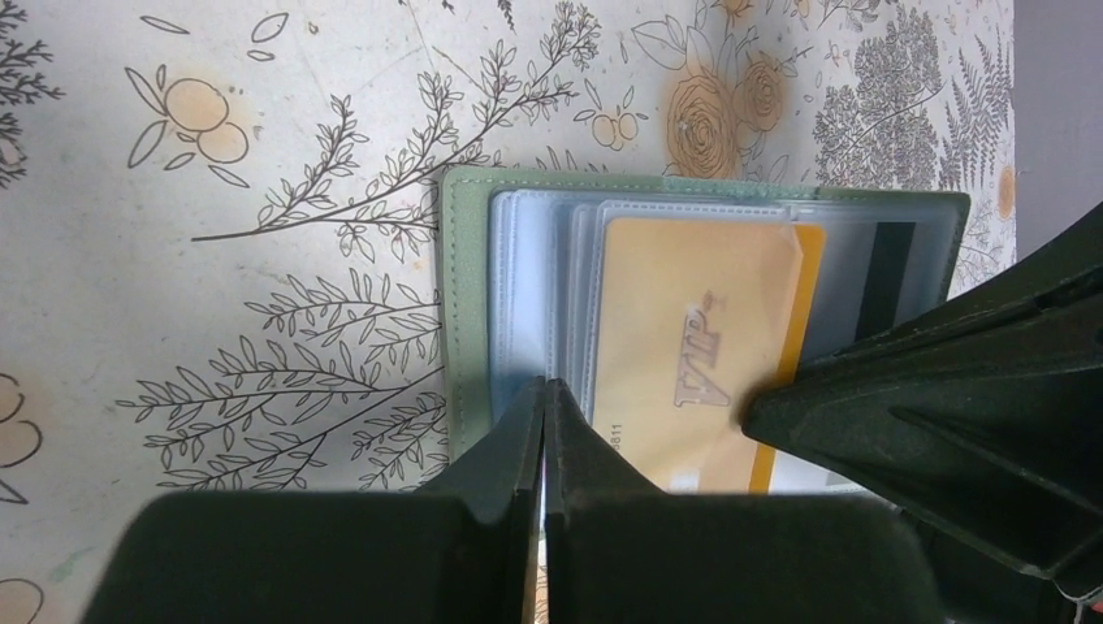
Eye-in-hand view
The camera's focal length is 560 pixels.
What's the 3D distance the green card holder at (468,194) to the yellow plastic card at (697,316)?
66 mm
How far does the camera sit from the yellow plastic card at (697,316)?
145 mm
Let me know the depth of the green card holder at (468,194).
137 mm
